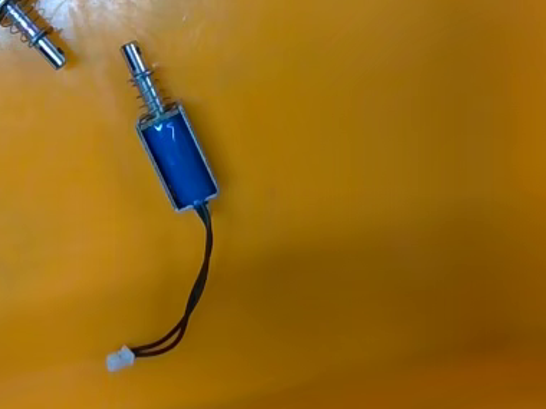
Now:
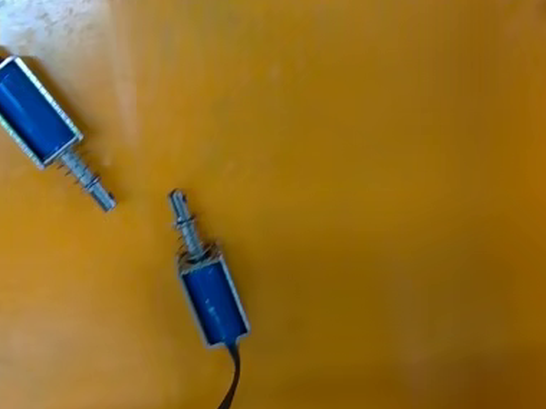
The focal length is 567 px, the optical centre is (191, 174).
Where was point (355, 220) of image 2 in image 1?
[322, 67]
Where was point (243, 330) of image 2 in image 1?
[212, 191]
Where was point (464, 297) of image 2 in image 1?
[448, 147]
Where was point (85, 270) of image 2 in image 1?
[45, 140]
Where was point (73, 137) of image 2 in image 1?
out of view
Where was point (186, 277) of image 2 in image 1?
[145, 134]
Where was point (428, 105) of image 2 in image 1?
out of view
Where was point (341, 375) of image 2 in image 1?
[323, 241]
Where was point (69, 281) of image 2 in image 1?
[30, 154]
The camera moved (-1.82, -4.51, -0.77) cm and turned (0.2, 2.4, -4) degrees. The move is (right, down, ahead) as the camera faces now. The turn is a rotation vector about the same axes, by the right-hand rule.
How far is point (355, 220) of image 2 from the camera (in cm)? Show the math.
Same point in image 1: (322, 67)
Lens distortion: small
Corrected for the turn = (322, 67) rotated by (-0.2, -2.4, 4) degrees = (304, 78)
Shift in y = 78 − 220 = -142 px
Pixels from centre = 78 − 174 = -96 px
Depth = (focal length × move down − pixels from centre × move ahead) / shift = (567 × (-4.51) − (-96) × (-0.77)) / (-142) = (-2557.17 − 73.92) / (-142) = -2631.09 / (-142) = 18.5 cm
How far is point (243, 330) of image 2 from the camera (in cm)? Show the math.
Same point in image 1: (212, 191)
Lens distortion: small
Corrected for the turn = (212, 191) rotated by (-0.2, -2.4, 4) degrees = (187, 194)
Shift in y = 194 − 330 = -136 px
Pixels from centre = 194 − 174 = 20 px
Depth = (focal length × move down − pixels from centre × move ahead) / shift = (567 × (-4.51) − 20 × (-0.77)) / (-136) = (-2557.17 − (-15.4)) / (-136) = -2541.77 / (-136) = 18.7 cm
